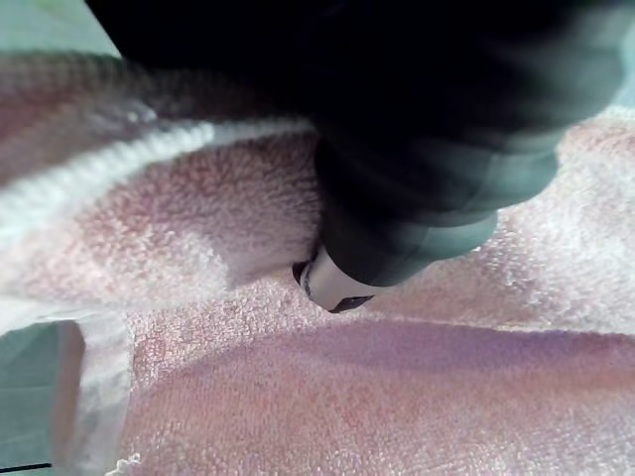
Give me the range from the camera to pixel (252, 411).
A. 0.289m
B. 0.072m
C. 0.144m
C
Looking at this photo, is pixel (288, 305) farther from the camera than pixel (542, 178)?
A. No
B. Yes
B
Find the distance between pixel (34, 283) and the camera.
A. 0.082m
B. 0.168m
A
